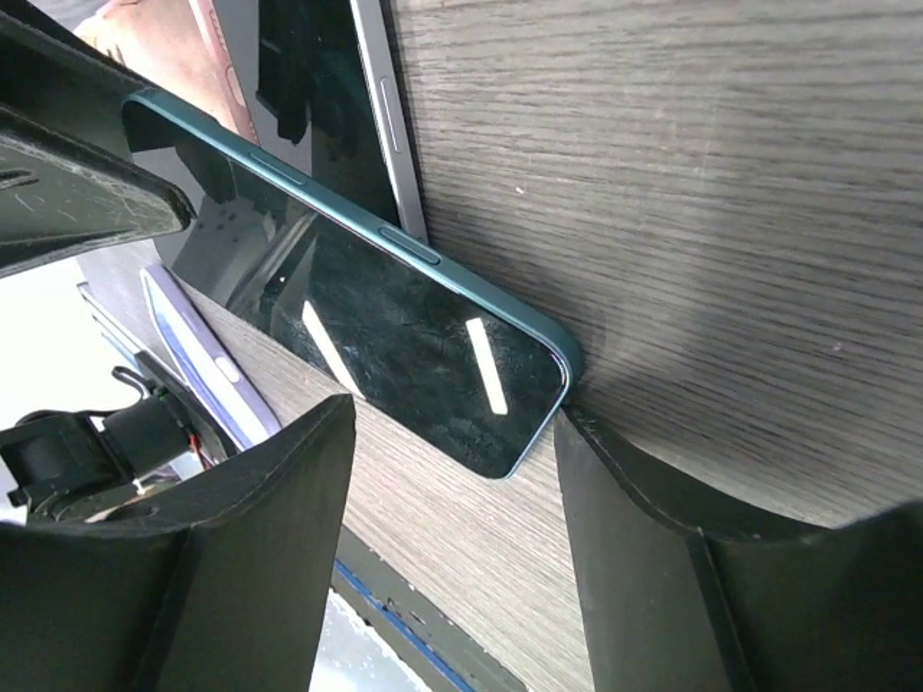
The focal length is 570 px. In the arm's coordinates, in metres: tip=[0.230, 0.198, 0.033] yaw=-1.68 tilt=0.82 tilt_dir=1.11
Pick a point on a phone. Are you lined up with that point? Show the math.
Phone: pixel (440, 349)
Where the gripper would land if it went straight down: (472, 400)
Gap right in the image ~ -0.010 m
Gap up in the image ~ 0.014 m
Image right, in the arm's axes = (cos(yaw), sin(yaw)) = (cos(-1.68), sin(-1.68)) = (-0.109, -0.994)
Image up, in the arm's axes = (-sin(yaw), cos(yaw)) = (0.994, -0.109)
Move = gap right * image right + gap up * image up = -0.010 * (-0.109, -0.994) + 0.014 * (0.994, -0.109) = (0.015, 0.008) m
Goal = tip + move = (0.230, 0.198) + (0.015, 0.008) = (0.245, 0.206) m
Distance to move = sqrt(0.015**2 + 0.008**2) = 0.017 m
Lined up (within 0.02 m)? 0.017 < 0.02, so yes
